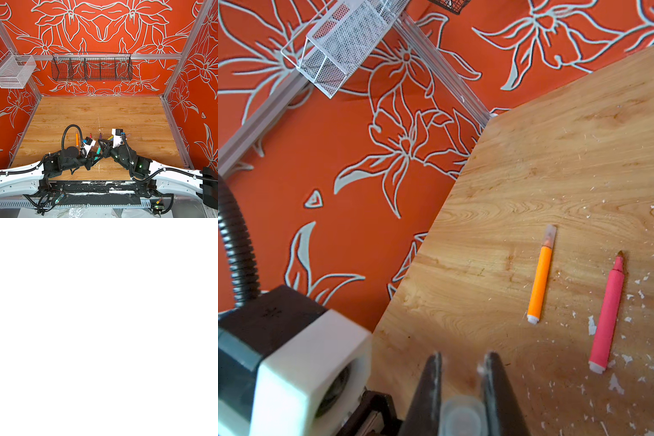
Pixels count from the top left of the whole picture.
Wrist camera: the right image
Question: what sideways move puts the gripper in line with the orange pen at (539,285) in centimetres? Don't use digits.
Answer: Ten centimetres right.

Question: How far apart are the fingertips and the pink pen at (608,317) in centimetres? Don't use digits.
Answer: Twenty-five centimetres.

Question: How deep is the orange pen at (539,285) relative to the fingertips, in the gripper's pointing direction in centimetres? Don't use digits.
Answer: Twenty-three centimetres.

